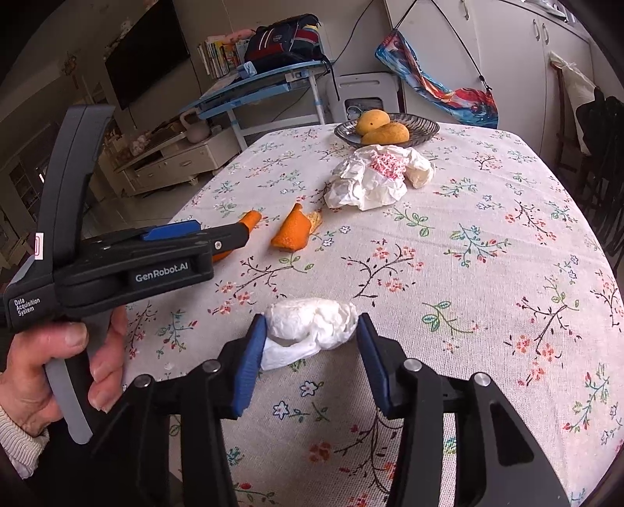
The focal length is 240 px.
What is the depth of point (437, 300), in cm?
12.3
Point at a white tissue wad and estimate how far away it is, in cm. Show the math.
Pixel: (312, 320)
Endpoints: (299, 299), (313, 355)
Apparent span = sqrt((313 - 299)^2 + (355 - 299)^2) = 58 px
Real span ≈ 2.9 cm
Depth = focal length * real span / apparent span = 240 * 2.9 / 58 = 12.0 cm
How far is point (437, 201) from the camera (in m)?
0.183
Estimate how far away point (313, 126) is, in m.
0.392
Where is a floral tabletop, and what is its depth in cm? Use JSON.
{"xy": [488, 273], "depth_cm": 12.3}
